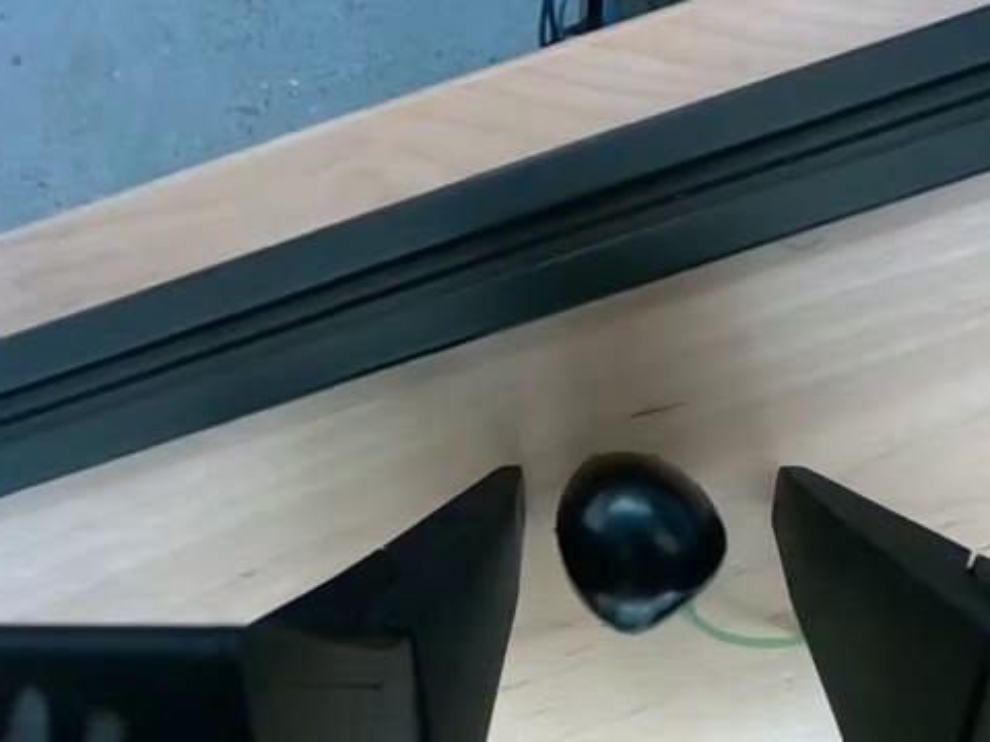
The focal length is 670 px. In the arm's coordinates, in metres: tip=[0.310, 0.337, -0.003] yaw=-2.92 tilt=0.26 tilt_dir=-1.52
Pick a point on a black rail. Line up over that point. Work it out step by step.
Black rail: at (522, 227)
Where the gripper would land: (632, 493)
Gap right in the picture ≈ -0.018 m
Gap up in the picture ≈ 0.042 m
Picture right, in the arm's axes = (cos(yaw), sin(yaw)) = (cos(-2.92), sin(-2.92)) = (-0.976, -0.220)
Picture up, in the arm's axes = (-sin(yaw), cos(yaw)) = (0.220, -0.976)
Move = gap right * picture right + gap up * picture up = -0.018 * (-0.976, -0.220) + 0.042 * (0.220, -0.976) = (0.027, -0.037) m
Goal = tip + move = (0.310, 0.337) + (0.027, -0.037) = (0.337, 0.300) m
Distance to move = sqrt(0.027^2 + (-0.037)^2) = 0.046 m
Lined up before moving (within 0.02 m)? 0.046 >= 0.02, so no
